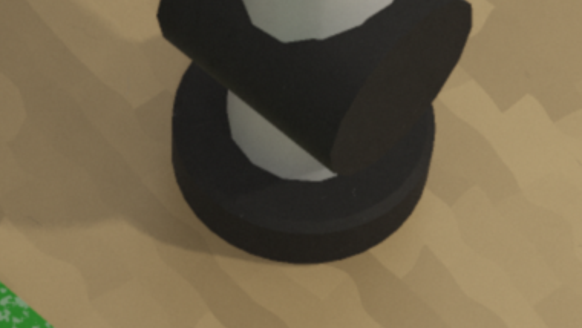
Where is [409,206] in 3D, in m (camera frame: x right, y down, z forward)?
(0.054, 0.019, 1.034)

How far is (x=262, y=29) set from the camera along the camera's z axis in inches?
36.77

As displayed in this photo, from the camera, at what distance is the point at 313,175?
101.2 cm

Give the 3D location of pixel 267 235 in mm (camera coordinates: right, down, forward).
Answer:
(-10, 31, 1011)

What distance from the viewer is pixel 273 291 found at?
3.362ft

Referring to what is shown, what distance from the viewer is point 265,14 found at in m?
0.924

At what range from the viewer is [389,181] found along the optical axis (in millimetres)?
1018

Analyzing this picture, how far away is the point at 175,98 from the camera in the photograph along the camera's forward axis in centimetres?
103.9

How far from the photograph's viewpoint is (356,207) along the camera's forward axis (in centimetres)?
101.0

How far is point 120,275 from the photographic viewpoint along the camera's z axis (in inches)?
40.35

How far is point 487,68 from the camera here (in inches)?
43.16
